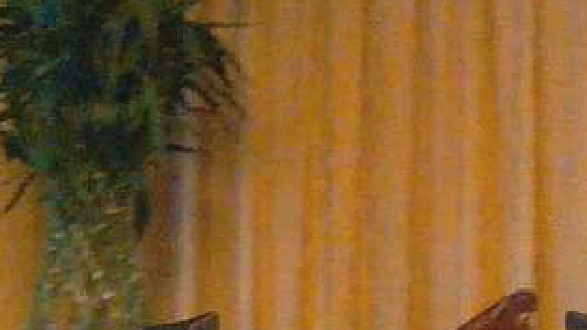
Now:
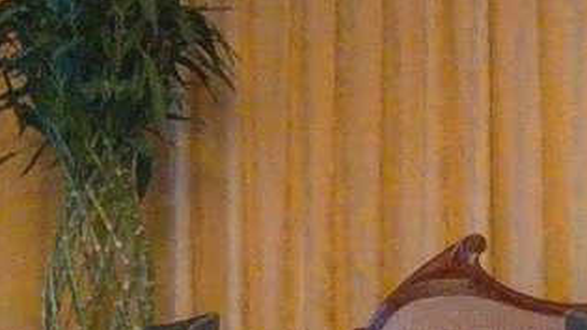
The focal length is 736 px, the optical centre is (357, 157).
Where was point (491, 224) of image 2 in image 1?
[537, 278]
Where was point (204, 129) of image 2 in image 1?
[212, 162]
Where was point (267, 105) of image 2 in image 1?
[284, 137]
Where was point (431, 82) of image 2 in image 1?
[469, 114]
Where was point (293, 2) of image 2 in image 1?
[315, 23]
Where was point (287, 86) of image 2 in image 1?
[307, 116]
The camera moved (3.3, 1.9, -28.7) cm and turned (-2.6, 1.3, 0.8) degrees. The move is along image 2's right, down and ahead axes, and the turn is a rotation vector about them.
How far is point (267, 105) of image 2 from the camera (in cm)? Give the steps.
Same point in image 1: (284, 137)
Lens distortion: small
Without the rotation = (284, 137) rotated by (2.6, -1.3, -0.8) degrees = (266, 105)
Parallax in x = 266 - 267 = -1 px, too small to triangulate
Estimated depth ≈ 263.6 cm
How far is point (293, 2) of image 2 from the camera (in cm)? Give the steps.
Same point in image 1: (315, 23)
Lens distortion: small
Without the rotation = (315, 23) rotated by (2.6, -1.3, -0.8) degrees = (296, -11)
Parallax in y = -11 - 2 = -13 px
Pixels from centre = -11 - 157 = -168 px
Depth = (focal length · move down - pixels from centre · move ahead) / parallax = (736 · 1.9 - (-168) · (-28.7)) / (-13) = (1398.4 - 4821.6) / (-13) = -3423.2 / (-13) = 263.3 cm
